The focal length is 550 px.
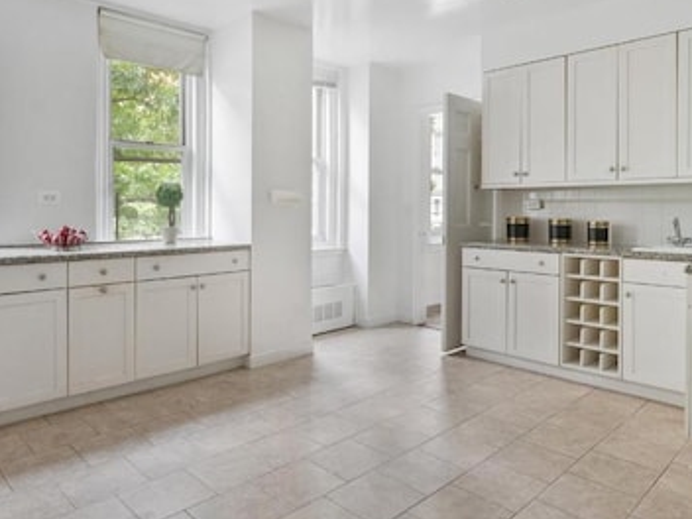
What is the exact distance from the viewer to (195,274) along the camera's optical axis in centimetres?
375

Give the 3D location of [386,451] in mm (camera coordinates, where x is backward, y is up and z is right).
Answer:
(-2754, -912, 194)

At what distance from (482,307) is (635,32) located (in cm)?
220

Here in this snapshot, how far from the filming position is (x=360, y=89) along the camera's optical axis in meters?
5.30

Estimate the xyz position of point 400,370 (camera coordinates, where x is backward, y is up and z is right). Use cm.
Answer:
(-404, -78, 39)

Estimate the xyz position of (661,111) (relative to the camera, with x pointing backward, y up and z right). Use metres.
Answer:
(-3.45, 0.97, 2.03)

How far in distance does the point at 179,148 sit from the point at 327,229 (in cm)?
179

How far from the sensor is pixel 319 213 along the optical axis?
550cm

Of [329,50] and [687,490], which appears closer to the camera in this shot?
[687,490]

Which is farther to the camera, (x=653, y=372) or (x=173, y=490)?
(x=653, y=372)

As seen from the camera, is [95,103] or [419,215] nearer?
[95,103]

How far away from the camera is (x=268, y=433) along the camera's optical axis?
9.72ft

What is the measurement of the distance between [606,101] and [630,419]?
6.73 ft

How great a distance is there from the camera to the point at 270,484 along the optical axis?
2.45 m

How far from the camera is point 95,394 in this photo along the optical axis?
134 inches

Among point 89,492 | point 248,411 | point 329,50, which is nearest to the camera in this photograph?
point 89,492

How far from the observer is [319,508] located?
2259 mm

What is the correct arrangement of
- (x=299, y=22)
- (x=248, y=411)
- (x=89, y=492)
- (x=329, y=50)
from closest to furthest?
1. (x=89, y=492)
2. (x=248, y=411)
3. (x=299, y=22)
4. (x=329, y=50)

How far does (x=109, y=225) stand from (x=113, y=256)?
67 centimetres

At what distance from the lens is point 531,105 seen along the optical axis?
404 cm

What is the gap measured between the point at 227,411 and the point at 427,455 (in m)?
1.21

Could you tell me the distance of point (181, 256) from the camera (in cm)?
366

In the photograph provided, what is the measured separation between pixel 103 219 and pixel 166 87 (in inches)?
45.0
